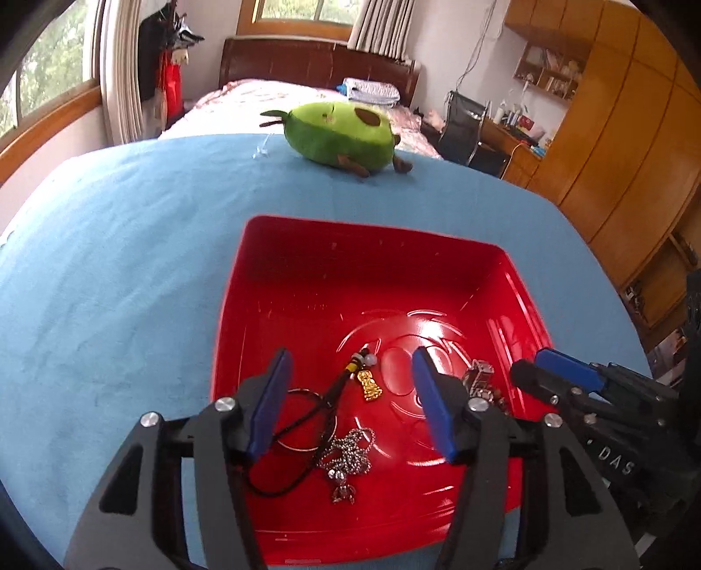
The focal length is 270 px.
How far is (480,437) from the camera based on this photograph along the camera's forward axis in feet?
0.198

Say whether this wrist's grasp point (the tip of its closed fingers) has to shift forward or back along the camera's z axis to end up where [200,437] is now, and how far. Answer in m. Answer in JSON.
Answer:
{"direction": "back", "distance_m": 0.073}

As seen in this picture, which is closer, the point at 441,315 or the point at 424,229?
the point at 441,315

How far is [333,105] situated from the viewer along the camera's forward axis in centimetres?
34.6

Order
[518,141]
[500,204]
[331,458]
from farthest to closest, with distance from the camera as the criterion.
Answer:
[518,141] → [500,204] → [331,458]

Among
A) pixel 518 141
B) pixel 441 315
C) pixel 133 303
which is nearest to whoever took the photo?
pixel 133 303

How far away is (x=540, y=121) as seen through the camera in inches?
74.36

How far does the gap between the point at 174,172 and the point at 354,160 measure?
291 millimetres

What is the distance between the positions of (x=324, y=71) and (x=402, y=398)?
259.8 cm

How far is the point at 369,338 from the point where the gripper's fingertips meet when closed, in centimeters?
10.4

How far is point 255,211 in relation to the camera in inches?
11.85

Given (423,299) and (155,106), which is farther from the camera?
(155,106)

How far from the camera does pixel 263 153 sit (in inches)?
15.77

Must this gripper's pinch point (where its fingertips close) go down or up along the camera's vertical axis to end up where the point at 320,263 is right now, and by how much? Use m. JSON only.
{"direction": "up", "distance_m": 0.057}

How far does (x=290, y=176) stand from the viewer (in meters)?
0.365

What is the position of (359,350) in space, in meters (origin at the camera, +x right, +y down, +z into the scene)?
(0.007, 0.052, 0.224)

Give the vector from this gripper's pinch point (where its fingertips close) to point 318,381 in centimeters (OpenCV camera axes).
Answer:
(-2.5, 3.7, 6.8)

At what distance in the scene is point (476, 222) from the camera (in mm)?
398

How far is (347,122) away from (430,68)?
2576 millimetres

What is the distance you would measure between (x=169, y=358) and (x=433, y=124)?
270.2 cm

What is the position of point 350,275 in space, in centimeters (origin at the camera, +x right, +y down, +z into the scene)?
(-0.1, -1.3, 25.9)

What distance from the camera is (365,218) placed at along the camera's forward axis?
33.3cm

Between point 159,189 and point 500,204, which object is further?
point 500,204

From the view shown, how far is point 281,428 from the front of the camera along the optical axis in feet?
0.551

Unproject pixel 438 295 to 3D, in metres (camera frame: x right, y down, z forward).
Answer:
(0.095, 0.008, 0.282)

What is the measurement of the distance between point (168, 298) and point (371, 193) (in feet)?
0.980

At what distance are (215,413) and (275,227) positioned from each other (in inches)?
6.54
